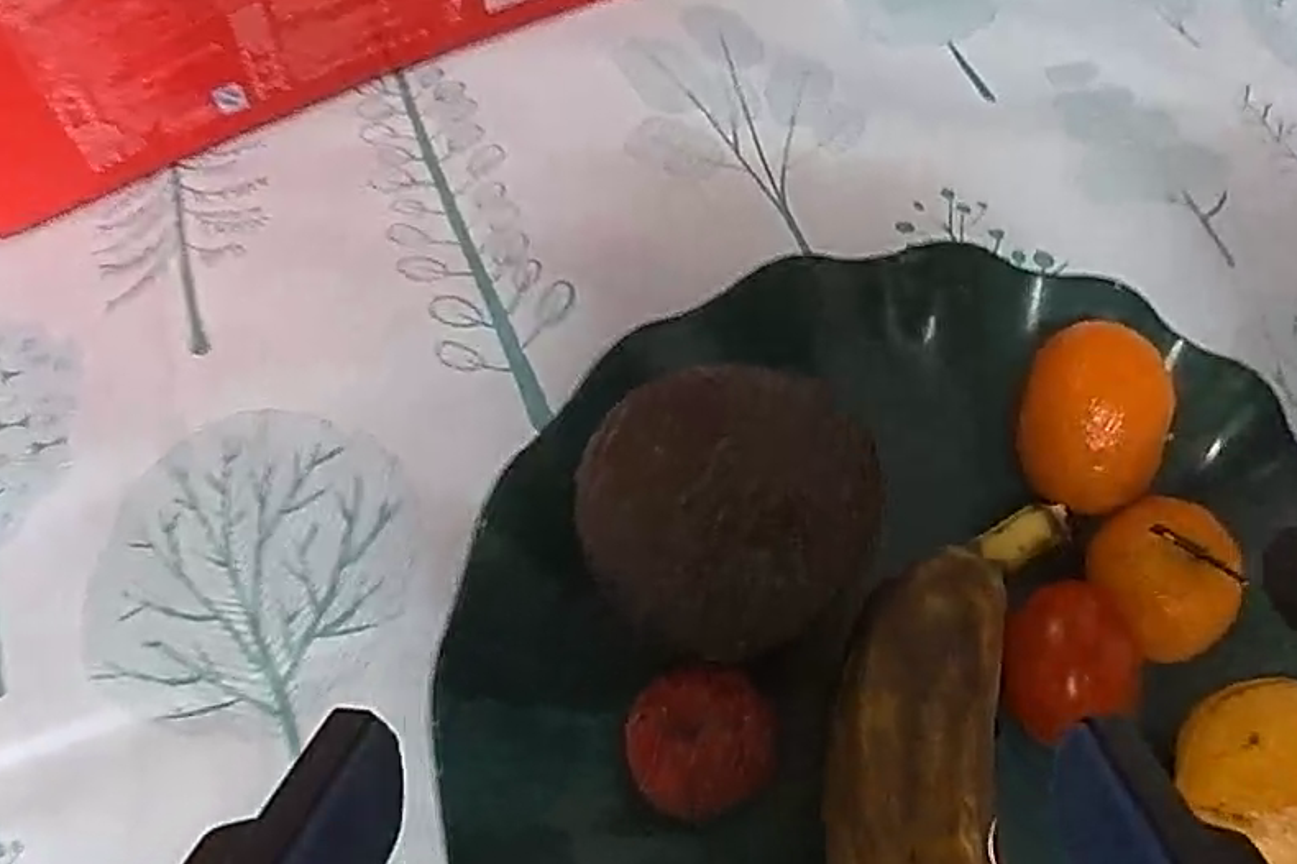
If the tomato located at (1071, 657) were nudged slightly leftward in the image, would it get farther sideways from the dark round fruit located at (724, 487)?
no
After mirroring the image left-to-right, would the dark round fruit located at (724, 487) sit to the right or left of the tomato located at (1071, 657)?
right
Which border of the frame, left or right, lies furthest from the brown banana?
left
